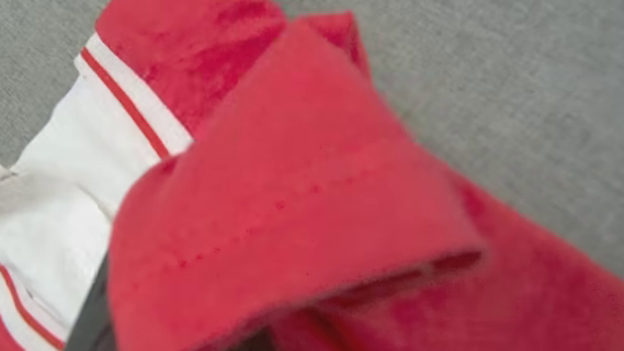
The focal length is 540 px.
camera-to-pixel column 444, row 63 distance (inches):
7.2
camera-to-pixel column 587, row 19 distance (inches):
7.2
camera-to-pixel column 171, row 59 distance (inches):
6.6
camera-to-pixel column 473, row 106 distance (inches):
7.0
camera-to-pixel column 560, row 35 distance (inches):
7.1
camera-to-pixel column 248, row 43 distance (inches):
6.5
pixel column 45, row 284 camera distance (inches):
6.5
